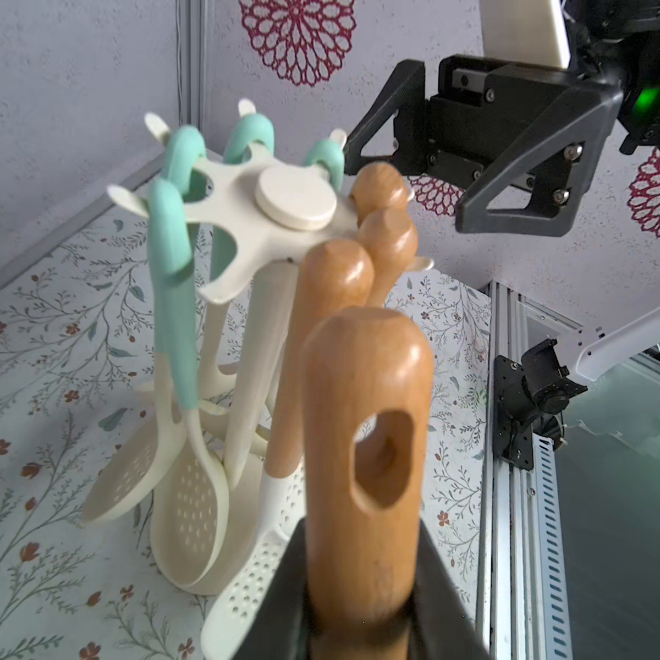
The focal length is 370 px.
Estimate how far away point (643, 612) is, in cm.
52.6
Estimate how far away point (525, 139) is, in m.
0.164
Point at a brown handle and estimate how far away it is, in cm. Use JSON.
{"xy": [380, 188], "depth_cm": 12.5}
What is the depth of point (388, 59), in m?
0.620
